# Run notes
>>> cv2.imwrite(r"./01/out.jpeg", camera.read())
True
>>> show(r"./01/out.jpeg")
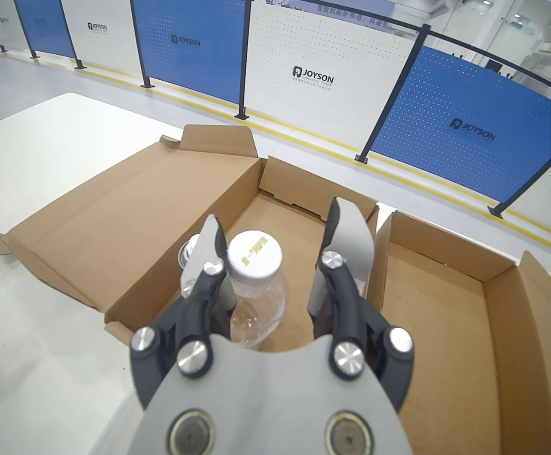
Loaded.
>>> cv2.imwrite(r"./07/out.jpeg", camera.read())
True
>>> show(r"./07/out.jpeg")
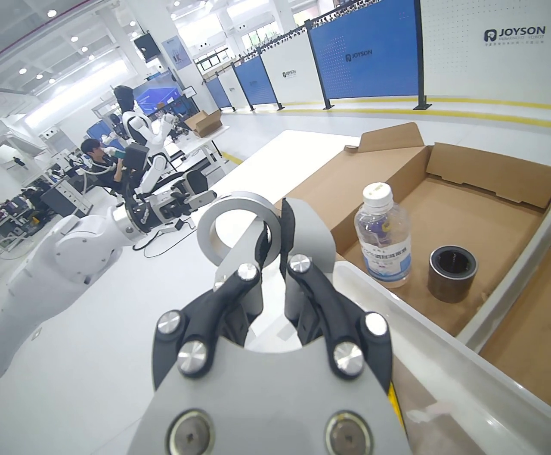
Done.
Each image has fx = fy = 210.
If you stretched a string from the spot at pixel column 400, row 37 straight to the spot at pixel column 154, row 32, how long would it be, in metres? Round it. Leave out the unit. 5.4
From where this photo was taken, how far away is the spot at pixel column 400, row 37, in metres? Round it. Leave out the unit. 1.8
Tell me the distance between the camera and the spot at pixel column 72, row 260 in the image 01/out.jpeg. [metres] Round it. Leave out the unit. 0.2
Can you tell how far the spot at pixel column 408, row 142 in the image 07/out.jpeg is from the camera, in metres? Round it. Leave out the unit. 0.4
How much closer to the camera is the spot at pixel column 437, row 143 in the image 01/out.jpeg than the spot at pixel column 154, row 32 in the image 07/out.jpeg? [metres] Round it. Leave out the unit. 2.6
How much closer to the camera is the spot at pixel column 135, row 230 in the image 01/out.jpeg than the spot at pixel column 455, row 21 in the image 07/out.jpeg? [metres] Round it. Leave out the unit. 1.2
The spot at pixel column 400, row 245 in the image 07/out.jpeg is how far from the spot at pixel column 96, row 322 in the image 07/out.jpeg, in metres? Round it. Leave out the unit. 2.8
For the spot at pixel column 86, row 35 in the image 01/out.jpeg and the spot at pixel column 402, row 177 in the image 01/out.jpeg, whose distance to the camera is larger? spot at pixel column 86, row 35 in the image 01/out.jpeg
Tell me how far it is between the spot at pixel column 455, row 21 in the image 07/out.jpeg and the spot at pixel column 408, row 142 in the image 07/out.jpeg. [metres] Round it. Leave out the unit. 2.0
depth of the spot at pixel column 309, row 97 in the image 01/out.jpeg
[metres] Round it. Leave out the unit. 2.0
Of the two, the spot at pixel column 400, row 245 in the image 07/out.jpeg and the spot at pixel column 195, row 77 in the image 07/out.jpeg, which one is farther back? spot at pixel column 195, row 77 in the image 07/out.jpeg
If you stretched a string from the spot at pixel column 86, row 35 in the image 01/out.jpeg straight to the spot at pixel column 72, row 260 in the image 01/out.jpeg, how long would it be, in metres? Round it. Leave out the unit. 4.1
